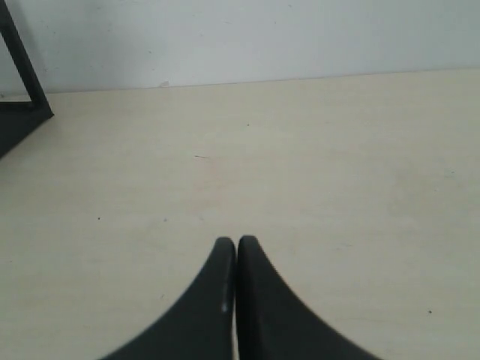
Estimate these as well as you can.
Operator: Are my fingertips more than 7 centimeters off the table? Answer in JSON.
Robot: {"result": true}
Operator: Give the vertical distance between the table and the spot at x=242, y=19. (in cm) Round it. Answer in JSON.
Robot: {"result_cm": 11}
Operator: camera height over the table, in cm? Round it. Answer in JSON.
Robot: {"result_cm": 27}
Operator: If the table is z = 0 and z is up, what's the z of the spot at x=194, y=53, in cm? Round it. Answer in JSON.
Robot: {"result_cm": 6}
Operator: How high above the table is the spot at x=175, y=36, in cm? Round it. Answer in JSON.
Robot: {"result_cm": 9}
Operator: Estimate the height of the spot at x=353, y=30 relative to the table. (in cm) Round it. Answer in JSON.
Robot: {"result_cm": 8}
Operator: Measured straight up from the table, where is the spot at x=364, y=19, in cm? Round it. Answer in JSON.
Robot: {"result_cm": 9}
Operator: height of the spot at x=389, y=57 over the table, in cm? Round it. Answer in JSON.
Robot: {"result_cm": 3}
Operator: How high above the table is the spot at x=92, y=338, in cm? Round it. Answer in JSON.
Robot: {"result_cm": 0}
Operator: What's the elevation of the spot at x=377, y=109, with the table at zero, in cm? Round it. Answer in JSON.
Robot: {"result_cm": 0}
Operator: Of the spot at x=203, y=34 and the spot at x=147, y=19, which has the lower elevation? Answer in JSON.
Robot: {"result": "spot at x=203, y=34"}
